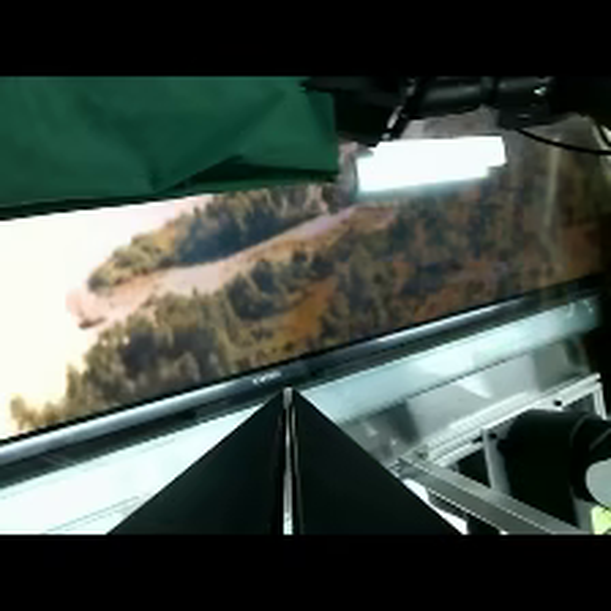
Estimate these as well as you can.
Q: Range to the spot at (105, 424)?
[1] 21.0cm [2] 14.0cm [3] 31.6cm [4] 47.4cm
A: [4]
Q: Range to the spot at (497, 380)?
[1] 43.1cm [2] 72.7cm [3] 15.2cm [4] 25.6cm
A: [2]
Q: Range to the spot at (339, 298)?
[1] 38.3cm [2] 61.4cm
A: [2]
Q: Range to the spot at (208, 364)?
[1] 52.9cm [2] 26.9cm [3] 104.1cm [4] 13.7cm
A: [1]
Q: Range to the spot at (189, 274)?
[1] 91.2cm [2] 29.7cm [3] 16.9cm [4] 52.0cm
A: [4]
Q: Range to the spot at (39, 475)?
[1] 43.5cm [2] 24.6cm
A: [1]
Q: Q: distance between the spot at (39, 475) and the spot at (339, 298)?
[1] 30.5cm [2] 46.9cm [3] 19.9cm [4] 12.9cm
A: [1]
